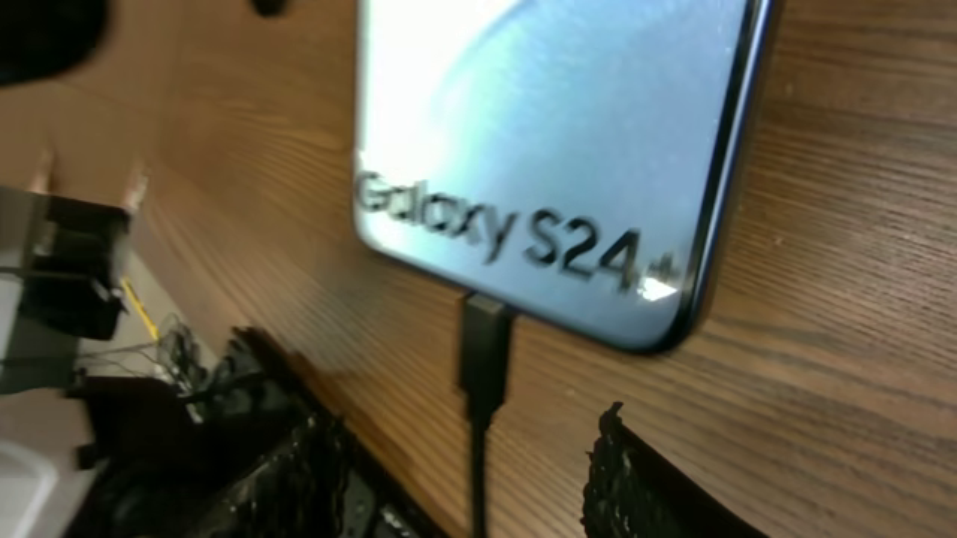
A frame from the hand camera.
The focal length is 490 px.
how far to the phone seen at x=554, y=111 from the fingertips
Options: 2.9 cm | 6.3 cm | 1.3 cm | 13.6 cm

6.3 cm

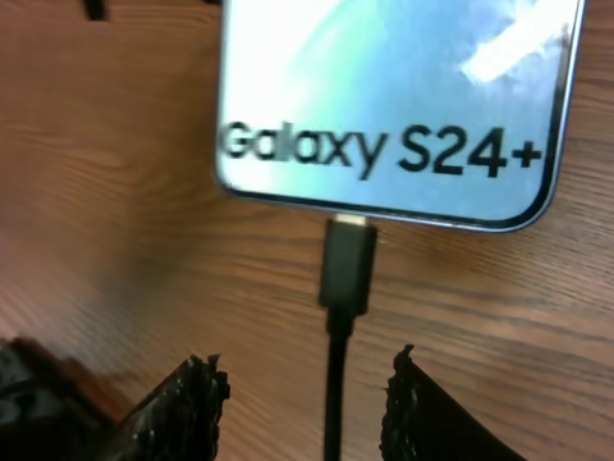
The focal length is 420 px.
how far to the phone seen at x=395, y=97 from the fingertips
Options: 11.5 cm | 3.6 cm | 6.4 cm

6.4 cm

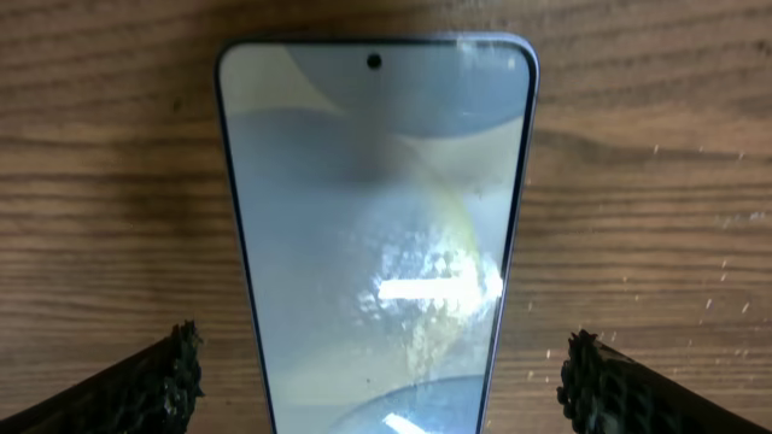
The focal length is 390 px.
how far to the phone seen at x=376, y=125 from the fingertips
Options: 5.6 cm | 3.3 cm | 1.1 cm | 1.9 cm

5.6 cm

